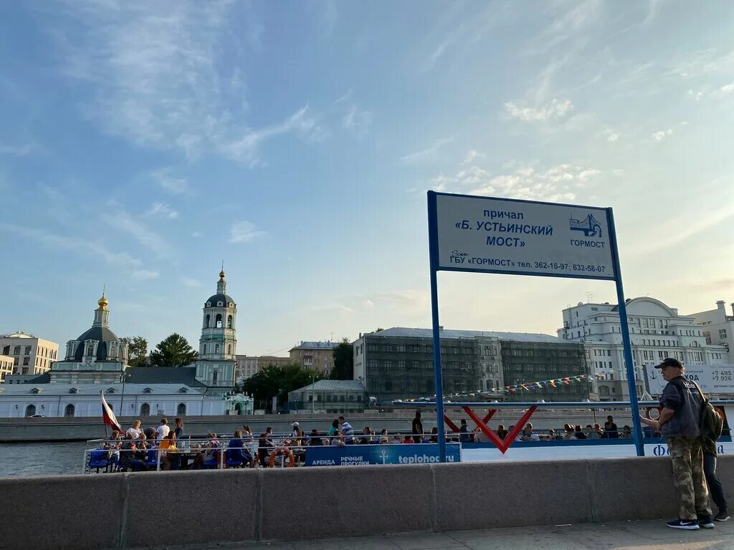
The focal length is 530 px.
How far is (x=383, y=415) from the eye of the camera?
69750 millimetres

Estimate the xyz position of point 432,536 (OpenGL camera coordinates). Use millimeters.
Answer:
(721, -2879, -5875)

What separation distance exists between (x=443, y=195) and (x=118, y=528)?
6590 millimetres

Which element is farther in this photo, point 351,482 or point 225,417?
point 225,417

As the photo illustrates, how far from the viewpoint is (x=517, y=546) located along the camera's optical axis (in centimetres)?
550

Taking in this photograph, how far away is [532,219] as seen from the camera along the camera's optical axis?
31.0ft

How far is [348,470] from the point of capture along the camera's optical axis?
599 centimetres

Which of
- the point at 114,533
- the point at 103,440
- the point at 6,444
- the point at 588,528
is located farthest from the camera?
the point at 6,444

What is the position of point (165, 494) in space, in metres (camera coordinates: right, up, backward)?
(-2.05, -2.24, -5.46)

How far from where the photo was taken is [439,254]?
886cm

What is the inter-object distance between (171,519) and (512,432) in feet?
33.0

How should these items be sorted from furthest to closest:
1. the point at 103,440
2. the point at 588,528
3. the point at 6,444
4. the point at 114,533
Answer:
the point at 6,444, the point at 103,440, the point at 588,528, the point at 114,533

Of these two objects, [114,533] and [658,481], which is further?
[658,481]

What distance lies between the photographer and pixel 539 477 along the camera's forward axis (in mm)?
6488

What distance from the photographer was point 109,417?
18641mm

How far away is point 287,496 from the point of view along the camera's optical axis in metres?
5.75

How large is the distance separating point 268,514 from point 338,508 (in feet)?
2.48

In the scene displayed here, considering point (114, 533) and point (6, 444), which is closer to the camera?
point (114, 533)

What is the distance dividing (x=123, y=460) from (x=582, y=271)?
44.5 ft

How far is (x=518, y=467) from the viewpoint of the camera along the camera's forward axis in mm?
6461

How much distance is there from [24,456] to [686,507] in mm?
50228

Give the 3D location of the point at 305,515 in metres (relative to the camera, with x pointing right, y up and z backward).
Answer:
(-0.66, -2.58, -5.73)

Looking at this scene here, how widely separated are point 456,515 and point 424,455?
9089 mm
